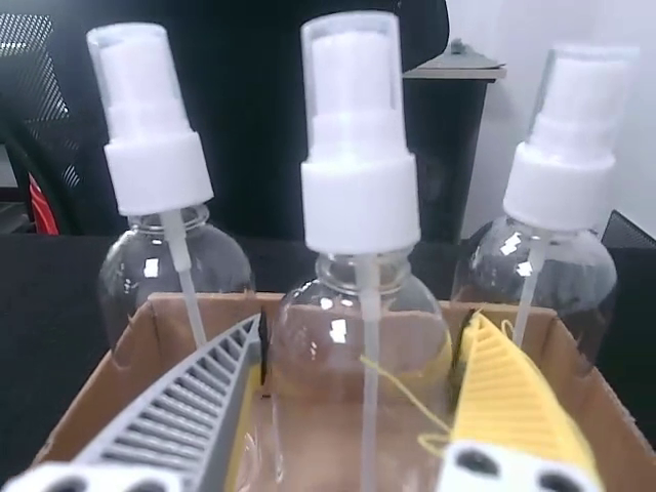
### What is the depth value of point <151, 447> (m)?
Depth: 0.081 m.

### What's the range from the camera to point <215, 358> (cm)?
Roughly 10.7 cm.

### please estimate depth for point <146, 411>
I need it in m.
0.087 m from the camera.

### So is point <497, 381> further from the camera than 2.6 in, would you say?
yes

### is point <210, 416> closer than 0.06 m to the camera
no

